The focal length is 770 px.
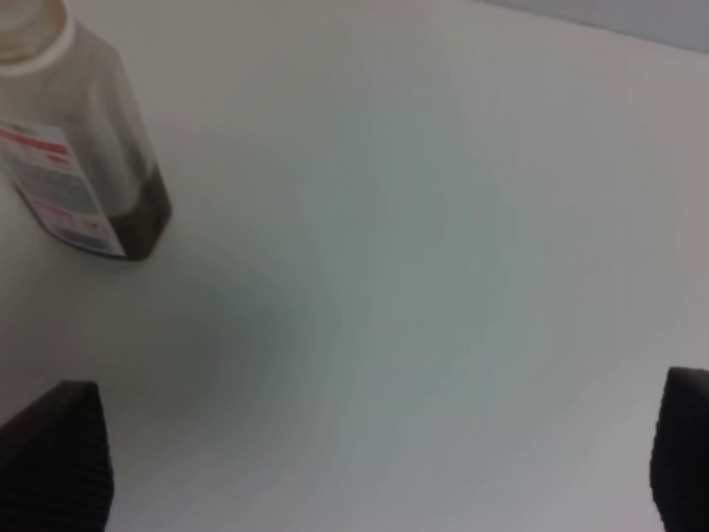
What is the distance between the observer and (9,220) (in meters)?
0.401

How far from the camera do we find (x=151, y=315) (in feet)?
1.241

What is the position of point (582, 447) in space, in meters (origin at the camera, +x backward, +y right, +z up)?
(-0.357, 0.105, -0.083)

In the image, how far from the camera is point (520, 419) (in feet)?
1.185

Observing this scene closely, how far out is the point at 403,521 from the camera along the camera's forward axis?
337 millimetres

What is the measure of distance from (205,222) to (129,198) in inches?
2.52

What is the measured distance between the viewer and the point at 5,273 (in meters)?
0.386

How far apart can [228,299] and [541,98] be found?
22.1cm

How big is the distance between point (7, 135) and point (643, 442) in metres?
0.305

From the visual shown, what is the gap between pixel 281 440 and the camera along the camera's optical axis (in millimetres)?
351

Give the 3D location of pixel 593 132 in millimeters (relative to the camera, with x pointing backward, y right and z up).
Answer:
(-446, 139, 78)

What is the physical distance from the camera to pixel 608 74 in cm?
46.7

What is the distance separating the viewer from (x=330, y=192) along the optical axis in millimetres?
419

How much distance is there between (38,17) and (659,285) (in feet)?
1.026

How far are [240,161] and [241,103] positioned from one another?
41mm

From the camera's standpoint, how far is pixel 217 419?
1.164 feet

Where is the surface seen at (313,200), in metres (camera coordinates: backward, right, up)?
(-0.415, -0.022, 0.035)

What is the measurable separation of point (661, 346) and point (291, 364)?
0.183 meters
